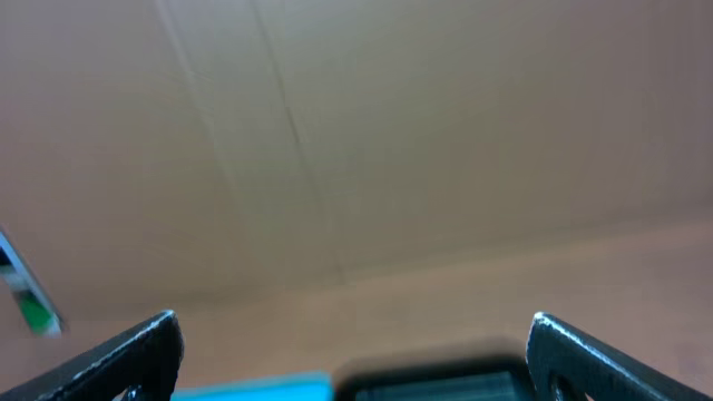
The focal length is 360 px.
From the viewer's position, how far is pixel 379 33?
0.53m

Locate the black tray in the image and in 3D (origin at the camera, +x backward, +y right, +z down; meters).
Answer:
(440, 384), at (-0.354, 0.086, 0.183)

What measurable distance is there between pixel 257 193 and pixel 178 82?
0.725ft

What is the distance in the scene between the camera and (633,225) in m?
0.54

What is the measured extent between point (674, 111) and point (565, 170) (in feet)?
0.53

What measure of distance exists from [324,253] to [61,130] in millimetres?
526

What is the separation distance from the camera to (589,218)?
58.3 cm

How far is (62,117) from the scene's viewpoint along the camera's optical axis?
63.9cm

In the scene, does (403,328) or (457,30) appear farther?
(457,30)

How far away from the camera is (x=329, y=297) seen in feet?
1.95

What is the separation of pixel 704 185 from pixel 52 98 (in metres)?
1.07

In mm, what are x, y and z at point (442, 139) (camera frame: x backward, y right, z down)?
(-569, 141, -93)

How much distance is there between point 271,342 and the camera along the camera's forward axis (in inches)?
20.43

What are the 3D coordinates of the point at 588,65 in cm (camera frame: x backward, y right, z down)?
(-50.8, 33.4, -19.0)

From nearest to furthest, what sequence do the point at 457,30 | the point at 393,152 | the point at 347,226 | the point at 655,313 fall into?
the point at 655,313 < the point at 457,30 < the point at 393,152 < the point at 347,226

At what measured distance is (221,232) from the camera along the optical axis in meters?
0.68

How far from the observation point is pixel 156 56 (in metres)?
0.58

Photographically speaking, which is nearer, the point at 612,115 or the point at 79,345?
the point at 612,115
